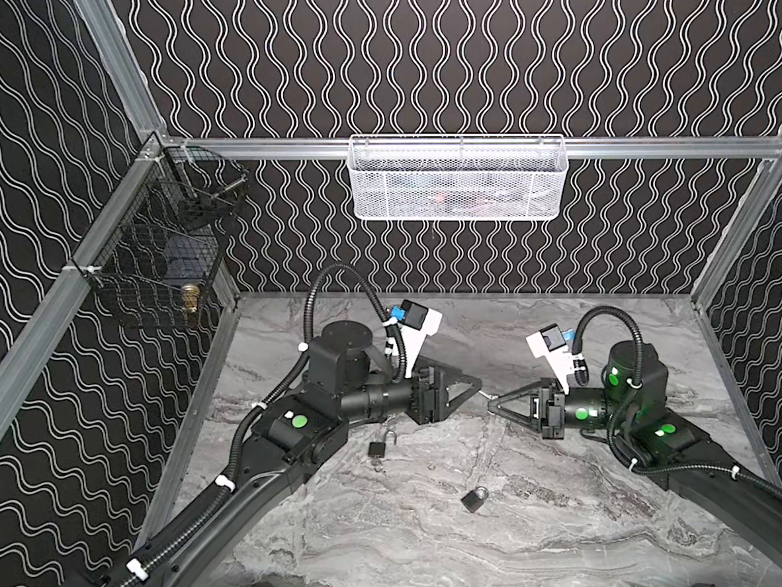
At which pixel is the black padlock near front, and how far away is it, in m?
(375, 449), 0.959 m
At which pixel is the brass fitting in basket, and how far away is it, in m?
(190, 291), 0.825 m
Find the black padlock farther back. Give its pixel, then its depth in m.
(473, 500), 0.897 m
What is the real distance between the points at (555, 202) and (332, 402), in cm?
60.4
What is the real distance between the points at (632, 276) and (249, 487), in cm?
104.2
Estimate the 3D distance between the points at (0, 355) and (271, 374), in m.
0.498
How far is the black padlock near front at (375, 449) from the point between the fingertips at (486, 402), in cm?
34.7
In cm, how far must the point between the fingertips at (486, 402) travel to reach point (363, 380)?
20.3
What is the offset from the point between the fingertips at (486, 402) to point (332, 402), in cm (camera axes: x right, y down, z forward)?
-18.4, -1.7, -15.3
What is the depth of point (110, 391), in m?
0.812
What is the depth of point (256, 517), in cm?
49.0
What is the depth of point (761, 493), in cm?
50.3
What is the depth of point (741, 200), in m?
1.050
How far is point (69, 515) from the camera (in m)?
0.733
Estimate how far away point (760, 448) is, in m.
1.023
